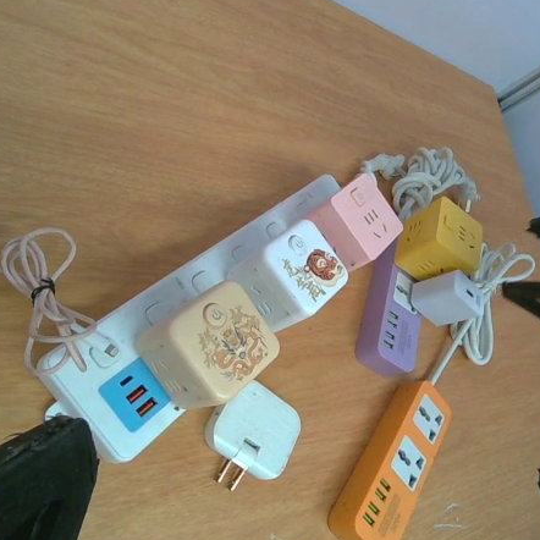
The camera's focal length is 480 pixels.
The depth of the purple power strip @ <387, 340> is 0.44 meters.
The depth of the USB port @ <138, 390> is 0.29 meters.
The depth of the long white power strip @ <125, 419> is 0.28 meters.
